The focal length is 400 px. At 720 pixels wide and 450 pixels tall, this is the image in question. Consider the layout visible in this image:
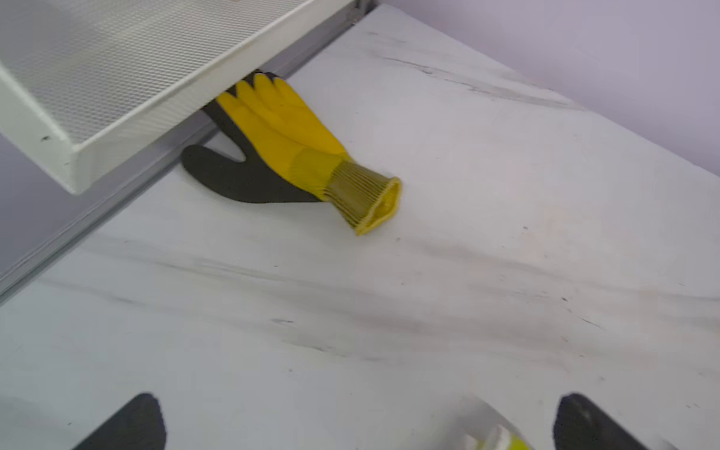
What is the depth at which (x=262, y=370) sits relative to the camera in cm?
29.4

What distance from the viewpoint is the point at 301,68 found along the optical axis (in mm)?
471

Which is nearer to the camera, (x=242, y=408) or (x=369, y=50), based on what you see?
(x=242, y=408)

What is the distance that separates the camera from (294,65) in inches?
18.57

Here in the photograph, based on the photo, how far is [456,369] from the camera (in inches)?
12.28

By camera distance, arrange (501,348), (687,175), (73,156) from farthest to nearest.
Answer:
(687,175)
(501,348)
(73,156)

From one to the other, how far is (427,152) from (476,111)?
101 millimetres

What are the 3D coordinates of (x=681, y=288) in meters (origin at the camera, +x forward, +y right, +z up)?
(0.378, 0.307, -0.056)

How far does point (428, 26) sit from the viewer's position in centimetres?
56.2

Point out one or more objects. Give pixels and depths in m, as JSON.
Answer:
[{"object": "yellow-and-black glove", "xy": [291, 142], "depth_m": 0.371}]

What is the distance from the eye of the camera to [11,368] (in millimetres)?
274

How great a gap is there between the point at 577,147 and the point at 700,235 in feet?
0.490

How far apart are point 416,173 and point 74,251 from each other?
303 mm

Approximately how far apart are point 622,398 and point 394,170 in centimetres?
26.2

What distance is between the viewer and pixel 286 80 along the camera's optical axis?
1.498 feet

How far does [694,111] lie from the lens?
1.532 feet

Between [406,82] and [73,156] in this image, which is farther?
[406,82]

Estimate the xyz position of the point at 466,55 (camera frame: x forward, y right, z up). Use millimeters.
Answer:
(537, 149, 222)
